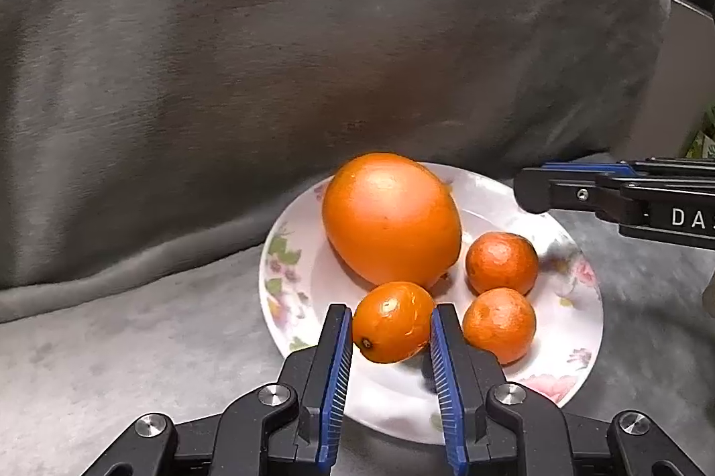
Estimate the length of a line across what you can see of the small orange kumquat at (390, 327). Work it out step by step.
Physical span: about 2.6 cm
Edges: (385, 364), (398, 281)
Span in the image = sqrt((398 - 385)^2 + (364 - 281)^2) = 84 px
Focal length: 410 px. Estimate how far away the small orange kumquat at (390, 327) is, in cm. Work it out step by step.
Depth = focal length * physical span / span in the image = 410 * 2.6 / 84 = 12.7 cm
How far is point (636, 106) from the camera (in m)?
0.39
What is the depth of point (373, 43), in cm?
19.8
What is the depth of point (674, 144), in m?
0.54
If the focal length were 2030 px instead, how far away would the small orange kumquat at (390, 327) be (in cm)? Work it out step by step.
Depth = focal length * physical span / span in the image = 2030 * 2.6 / 84 = 62.8 cm
